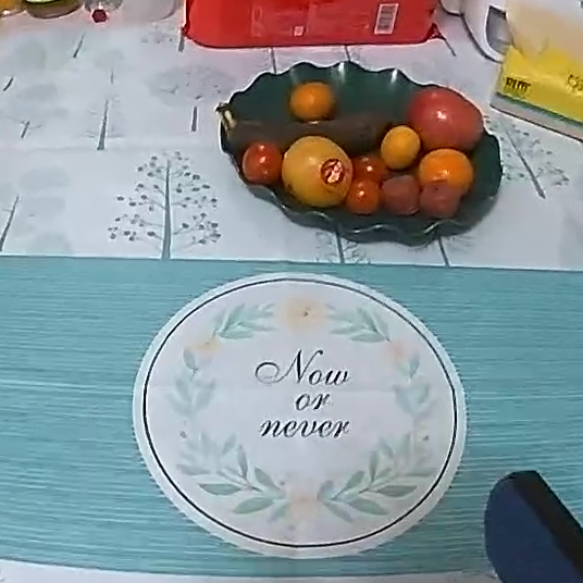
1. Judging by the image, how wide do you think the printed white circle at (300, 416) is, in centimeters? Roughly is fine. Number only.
21
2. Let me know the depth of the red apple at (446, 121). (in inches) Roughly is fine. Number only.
20
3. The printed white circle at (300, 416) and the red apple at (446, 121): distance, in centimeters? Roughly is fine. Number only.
28
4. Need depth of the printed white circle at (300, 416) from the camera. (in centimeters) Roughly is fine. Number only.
40
